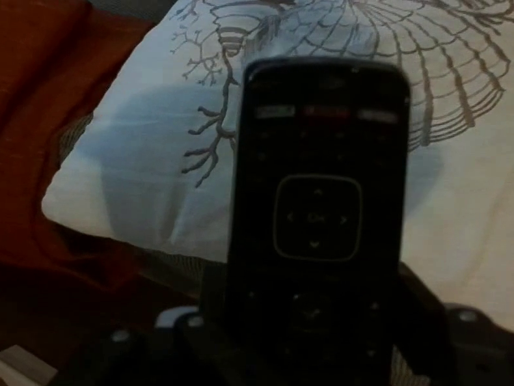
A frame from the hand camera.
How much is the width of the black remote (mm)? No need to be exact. 52 mm
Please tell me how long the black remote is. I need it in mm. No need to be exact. 100 mm
